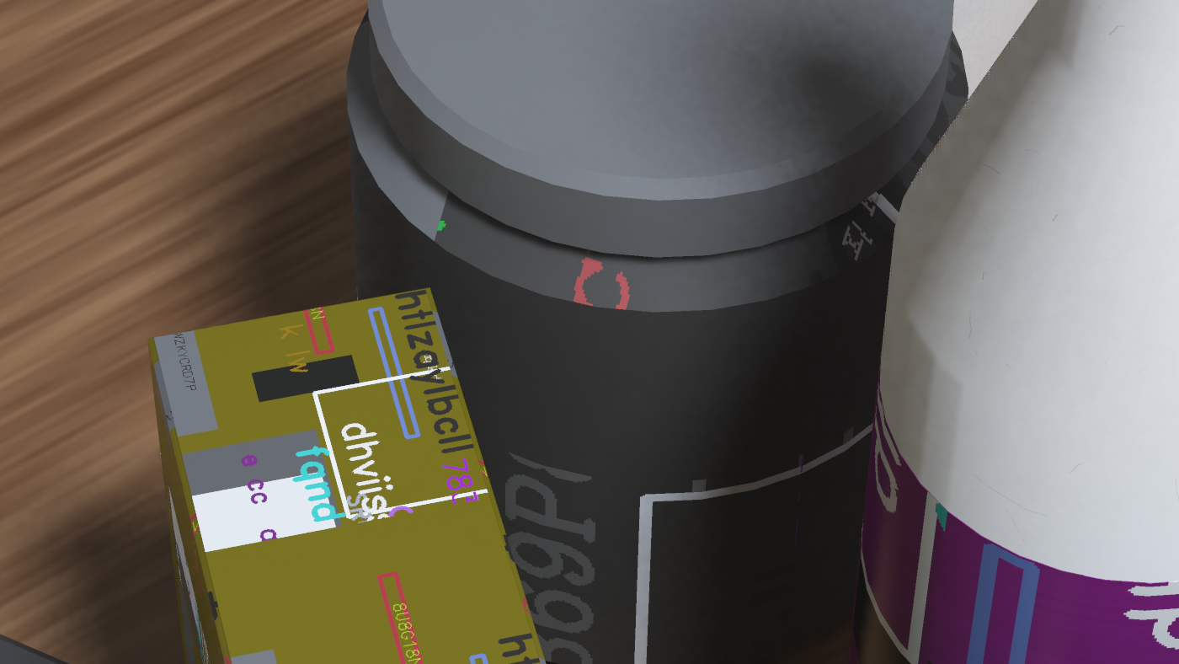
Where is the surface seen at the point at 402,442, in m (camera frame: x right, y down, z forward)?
(-0.024, 0.014, 0.483)

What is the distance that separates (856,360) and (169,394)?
100 millimetres

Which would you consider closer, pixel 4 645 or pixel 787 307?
pixel 787 307

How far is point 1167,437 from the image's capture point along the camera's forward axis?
1.379ft

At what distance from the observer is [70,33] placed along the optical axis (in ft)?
2.176

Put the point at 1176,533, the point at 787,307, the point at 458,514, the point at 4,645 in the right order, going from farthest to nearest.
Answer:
1. the point at 4,645
2. the point at 787,307
3. the point at 458,514
4. the point at 1176,533

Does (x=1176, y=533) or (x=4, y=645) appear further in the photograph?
(x=4, y=645)

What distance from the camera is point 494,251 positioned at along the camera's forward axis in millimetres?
506

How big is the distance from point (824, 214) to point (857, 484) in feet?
0.198

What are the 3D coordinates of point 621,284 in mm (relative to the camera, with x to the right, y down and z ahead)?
(4, -6, 502)

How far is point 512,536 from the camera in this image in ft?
1.793

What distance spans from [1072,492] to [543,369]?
10.7 centimetres

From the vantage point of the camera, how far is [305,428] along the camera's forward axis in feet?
1.589

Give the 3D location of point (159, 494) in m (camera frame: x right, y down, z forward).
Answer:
(-0.068, 0.026, 0.594)

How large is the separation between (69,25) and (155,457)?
0.335 ft

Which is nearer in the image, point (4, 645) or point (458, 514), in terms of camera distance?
point (458, 514)

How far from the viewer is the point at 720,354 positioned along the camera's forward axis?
510 millimetres

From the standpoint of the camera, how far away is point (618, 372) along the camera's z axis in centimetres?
51.2

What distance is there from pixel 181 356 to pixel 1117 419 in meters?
0.134

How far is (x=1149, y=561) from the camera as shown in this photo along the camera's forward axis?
43.6 cm

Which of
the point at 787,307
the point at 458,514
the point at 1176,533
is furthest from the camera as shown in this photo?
the point at 787,307

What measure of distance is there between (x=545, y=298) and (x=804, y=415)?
0.045 m

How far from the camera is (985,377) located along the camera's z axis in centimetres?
42.6
